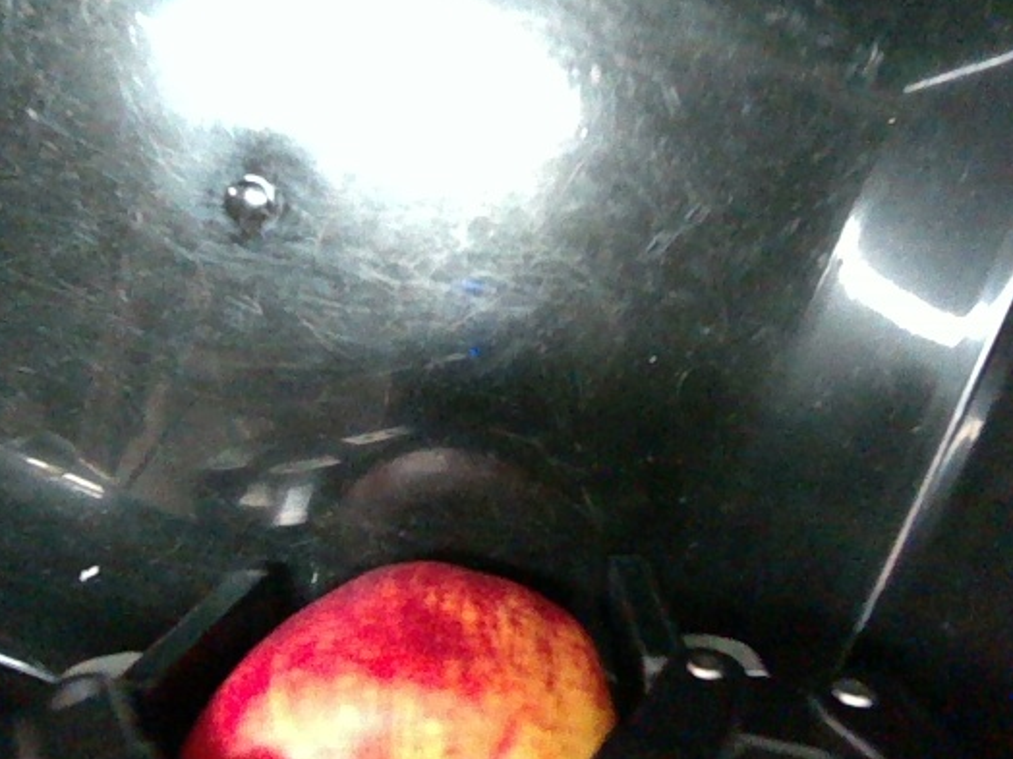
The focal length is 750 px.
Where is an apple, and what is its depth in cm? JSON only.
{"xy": [426, 659], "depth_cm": 11.0}
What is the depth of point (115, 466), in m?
0.15
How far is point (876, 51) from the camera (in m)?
0.14
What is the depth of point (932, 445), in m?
0.15
